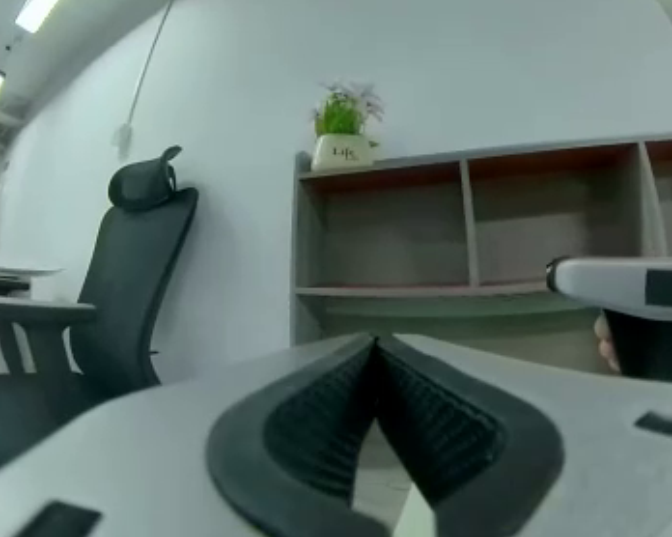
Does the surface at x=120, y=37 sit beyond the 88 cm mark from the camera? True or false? True
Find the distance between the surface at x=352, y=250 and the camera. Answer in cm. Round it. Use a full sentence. Relative to the camera, the surface at x=352, y=250 sits at a depth of 64 cm.
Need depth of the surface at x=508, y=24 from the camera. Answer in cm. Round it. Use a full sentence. In this image, the depth of the surface at x=508, y=24 is roughly 48 cm.
